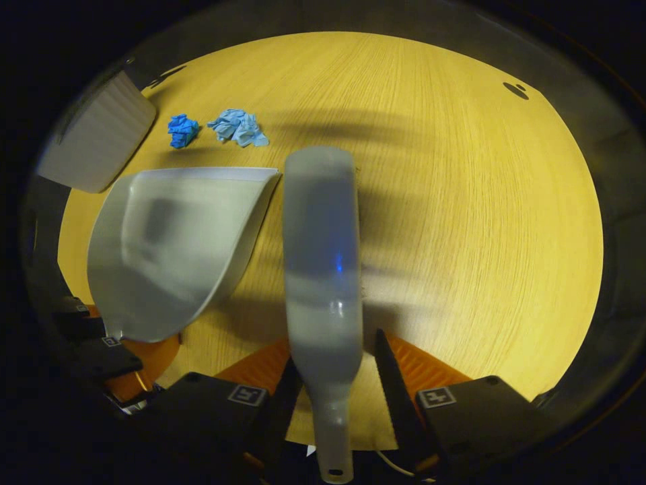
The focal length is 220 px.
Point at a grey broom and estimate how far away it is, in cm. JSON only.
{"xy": [321, 242], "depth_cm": 9.4}
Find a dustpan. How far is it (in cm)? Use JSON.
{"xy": [171, 249], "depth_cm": 14.2}
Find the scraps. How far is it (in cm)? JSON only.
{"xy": [182, 129], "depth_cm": 13.2}
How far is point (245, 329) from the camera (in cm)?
13.3
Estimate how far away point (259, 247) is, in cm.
13.8
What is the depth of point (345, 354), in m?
0.094
